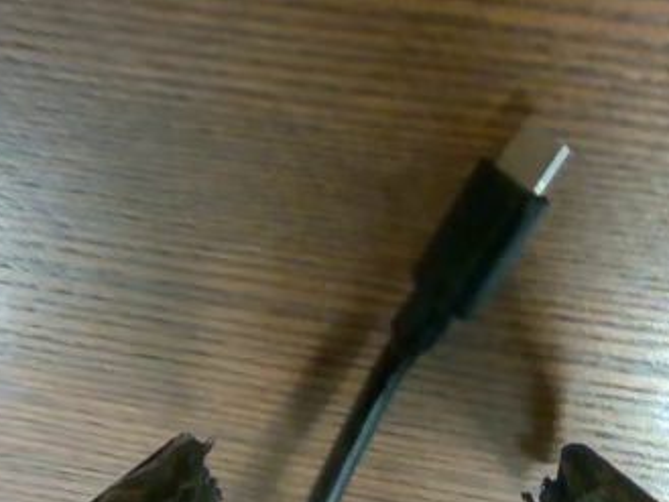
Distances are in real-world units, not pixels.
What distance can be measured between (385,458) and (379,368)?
0.02m

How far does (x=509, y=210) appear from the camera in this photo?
82mm

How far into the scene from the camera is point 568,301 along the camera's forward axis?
9.0cm

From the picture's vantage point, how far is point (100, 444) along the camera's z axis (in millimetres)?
119

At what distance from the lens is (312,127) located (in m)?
0.09

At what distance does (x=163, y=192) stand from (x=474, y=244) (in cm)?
4.5

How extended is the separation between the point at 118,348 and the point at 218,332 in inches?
0.70

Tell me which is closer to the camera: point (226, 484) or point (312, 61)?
point (312, 61)

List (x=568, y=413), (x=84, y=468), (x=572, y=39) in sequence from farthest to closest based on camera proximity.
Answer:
(x=84, y=468)
(x=568, y=413)
(x=572, y=39)

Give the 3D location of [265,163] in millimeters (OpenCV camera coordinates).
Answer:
(-9, -12, 91)

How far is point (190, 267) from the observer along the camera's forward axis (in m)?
0.10

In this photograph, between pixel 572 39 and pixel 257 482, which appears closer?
pixel 572 39

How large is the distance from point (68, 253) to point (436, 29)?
6.5 cm

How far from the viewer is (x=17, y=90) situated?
9.5 centimetres

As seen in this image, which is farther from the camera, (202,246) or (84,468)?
(84,468)

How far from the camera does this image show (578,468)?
0.275 ft

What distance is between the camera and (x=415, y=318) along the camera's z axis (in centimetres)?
9.4

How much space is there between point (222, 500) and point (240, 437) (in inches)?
0.58

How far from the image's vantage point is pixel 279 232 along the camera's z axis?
0.10m

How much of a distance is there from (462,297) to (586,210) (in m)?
0.02

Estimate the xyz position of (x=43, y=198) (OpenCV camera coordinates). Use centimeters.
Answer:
(-4.3, -0.8, 10.1)

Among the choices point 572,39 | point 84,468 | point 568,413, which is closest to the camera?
point 572,39

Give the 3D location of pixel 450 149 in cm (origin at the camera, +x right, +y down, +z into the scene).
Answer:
(1.5, -1.3, 8.5)
